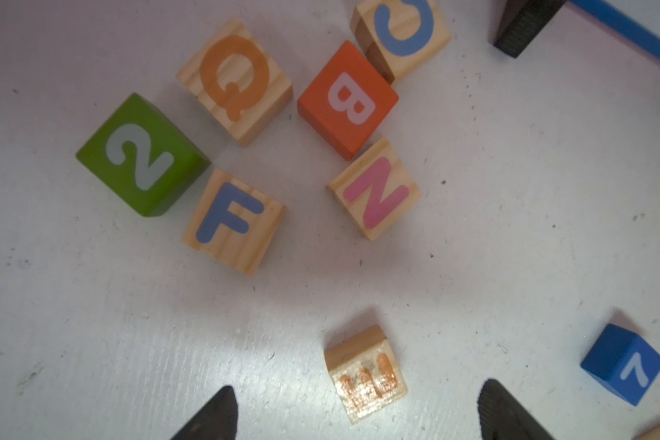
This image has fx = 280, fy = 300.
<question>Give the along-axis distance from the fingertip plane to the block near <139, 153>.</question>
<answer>About 1.6 inches.</answer>
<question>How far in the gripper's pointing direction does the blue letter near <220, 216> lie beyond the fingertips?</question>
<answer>1.6 inches more.</answer>
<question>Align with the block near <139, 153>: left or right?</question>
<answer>That's left.</answer>
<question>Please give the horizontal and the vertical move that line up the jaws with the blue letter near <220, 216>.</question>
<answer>Shift 1.9 inches left and 1.9 inches up.</answer>
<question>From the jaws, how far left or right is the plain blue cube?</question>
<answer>Roughly 5.9 inches right for the plain blue cube.</answer>
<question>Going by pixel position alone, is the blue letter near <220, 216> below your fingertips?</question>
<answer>Nope.</answer>
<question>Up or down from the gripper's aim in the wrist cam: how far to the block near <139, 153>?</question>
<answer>Should be 2.7 inches up.</answer>
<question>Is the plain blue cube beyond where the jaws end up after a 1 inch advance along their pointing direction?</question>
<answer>yep</answer>
